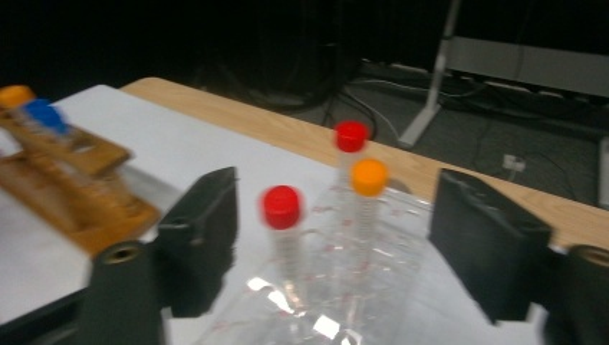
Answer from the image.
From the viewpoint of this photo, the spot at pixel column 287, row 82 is 160.9 cm away.
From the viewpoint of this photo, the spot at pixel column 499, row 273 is 7.2 cm away.
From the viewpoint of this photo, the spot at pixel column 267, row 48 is 152.1 cm away.
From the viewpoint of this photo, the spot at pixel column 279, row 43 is 149.2 cm away.
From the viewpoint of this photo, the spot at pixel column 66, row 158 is 25.8 cm away.
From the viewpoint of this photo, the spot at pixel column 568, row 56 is 121.9 cm away.
